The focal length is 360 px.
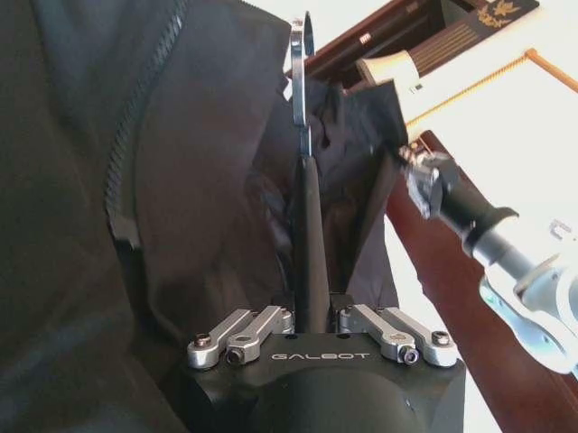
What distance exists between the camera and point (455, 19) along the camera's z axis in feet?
10.201

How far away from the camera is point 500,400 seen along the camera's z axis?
1.515m

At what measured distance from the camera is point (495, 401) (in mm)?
1524

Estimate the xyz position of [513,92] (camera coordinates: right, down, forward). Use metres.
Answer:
(1.404, -0.819, 2.231)

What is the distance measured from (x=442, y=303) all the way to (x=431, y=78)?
1.718 meters

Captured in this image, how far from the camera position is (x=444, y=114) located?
241.3cm

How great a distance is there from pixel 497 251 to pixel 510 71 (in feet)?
8.291

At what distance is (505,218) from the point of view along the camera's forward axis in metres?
0.368

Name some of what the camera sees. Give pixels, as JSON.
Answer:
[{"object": "metal hook", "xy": [297, 72]}, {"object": "thin black bar", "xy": [309, 243]}]

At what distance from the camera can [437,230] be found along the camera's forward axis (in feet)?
6.511

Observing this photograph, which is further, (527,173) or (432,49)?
(432,49)

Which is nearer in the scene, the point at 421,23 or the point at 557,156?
the point at 557,156

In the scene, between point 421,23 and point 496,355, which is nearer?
point 496,355

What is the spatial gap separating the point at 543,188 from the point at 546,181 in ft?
0.153

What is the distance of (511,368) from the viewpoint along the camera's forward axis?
154.4 centimetres

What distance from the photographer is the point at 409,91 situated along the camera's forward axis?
8.784 ft

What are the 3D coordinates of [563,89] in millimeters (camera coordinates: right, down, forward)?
(1602, -780, 2082)

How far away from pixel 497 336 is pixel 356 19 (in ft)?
10.102
